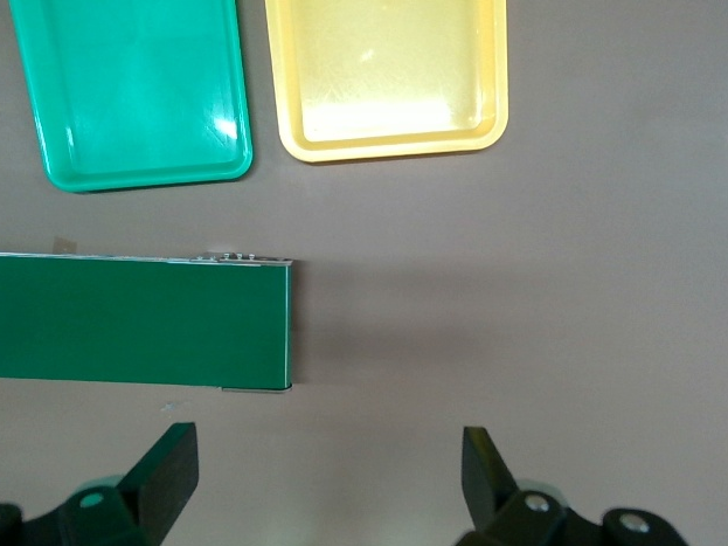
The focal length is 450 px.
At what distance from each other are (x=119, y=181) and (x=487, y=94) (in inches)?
17.75

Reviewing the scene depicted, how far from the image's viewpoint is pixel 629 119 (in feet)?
1.760

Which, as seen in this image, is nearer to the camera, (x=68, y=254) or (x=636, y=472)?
(x=68, y=254)

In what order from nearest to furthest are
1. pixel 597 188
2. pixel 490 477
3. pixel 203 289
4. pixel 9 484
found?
pixel 490 477 < pixel 203 289 < pixel 597 188 < pixel 9 484

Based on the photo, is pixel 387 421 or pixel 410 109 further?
pixel 387 421

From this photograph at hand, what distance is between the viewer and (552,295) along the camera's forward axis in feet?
1.899

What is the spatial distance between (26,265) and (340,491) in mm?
491

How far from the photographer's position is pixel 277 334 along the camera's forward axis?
52.8cm

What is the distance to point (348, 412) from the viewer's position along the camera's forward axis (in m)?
0.614

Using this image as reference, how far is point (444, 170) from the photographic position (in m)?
0.551

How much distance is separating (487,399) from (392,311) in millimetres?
179

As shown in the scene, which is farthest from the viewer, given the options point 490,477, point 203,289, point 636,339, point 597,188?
point 636,339

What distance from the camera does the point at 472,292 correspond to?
58.0 centimetres

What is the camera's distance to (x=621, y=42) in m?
0.521

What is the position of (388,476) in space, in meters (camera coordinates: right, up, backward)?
(0.034, -0.285, -0.631)

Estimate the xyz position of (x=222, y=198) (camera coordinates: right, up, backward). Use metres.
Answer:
(-0.176, 0.093, -0.562)

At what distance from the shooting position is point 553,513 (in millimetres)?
100

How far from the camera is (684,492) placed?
0.630 metres

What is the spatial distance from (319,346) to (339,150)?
251mm

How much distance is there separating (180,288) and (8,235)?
0.262 meters

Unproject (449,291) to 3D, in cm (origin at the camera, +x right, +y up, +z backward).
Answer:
(10.9, -2.4, -58.0)

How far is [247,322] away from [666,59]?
0.577 metres
